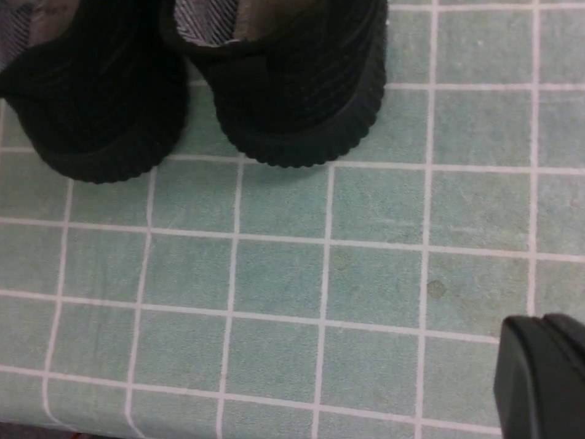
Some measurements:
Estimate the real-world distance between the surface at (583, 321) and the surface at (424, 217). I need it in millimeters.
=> 85 mm.
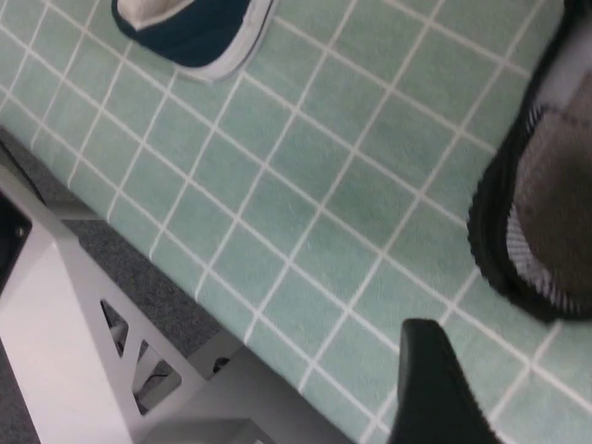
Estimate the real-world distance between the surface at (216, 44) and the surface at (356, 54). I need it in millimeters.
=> 86 mm.
